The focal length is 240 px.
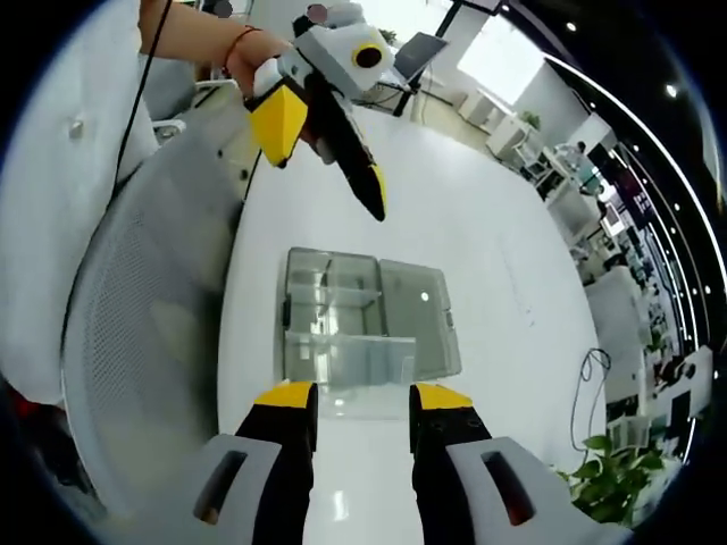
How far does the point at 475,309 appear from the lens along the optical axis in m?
0.400

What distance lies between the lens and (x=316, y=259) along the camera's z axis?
0.299 metres

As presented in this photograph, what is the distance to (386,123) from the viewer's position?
0.632m

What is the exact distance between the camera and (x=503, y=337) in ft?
1.300

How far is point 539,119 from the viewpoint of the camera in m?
2.543

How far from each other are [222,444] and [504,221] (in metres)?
0.744

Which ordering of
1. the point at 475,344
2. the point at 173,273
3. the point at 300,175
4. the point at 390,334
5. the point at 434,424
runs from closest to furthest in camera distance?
1. the point at 434,424
2. the point at 173,273
3. the point at 390,334
4. the point at 475,344
5. the point at 300,175

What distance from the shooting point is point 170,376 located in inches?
6.56

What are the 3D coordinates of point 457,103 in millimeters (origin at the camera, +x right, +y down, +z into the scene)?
(1877, -3526, 3668)

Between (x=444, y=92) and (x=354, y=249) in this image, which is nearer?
(x=354, y=249)

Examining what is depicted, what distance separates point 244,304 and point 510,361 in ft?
1.499

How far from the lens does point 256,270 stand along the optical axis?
11.67 inches

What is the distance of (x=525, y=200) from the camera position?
2.571 feet

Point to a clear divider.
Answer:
(347, 361)

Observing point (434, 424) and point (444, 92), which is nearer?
point (434, 424)

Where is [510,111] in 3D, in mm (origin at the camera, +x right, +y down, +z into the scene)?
(2845, -3236, 3195)

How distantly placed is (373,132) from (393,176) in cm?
19.5

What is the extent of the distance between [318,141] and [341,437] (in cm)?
32.1
